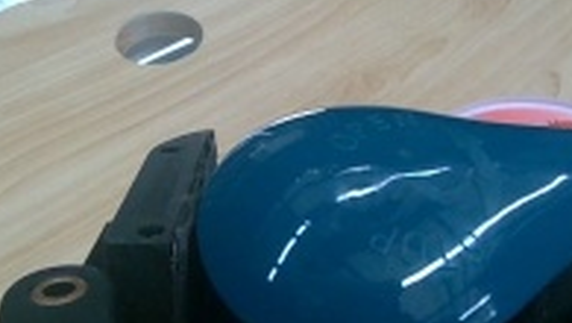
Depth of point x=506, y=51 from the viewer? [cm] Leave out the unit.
35.8
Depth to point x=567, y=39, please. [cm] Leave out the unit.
36.6
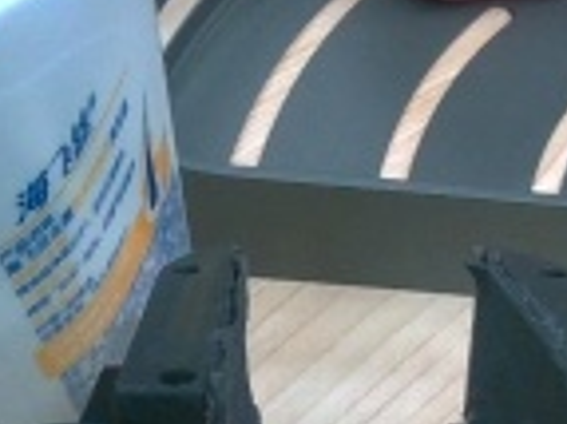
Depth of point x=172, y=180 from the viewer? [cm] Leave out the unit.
10.3
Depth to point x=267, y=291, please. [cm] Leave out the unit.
21.5
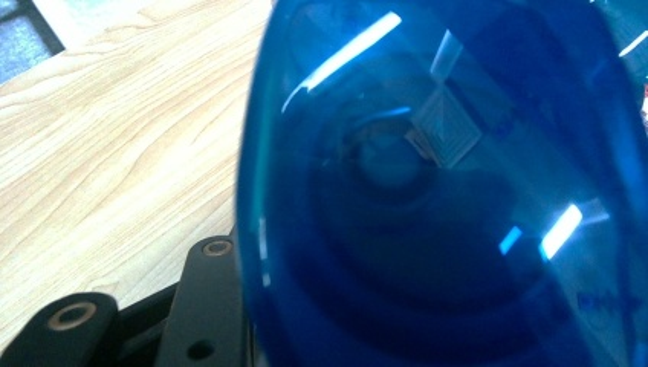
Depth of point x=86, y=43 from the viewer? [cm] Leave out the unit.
26.7
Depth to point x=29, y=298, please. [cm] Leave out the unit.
18.5
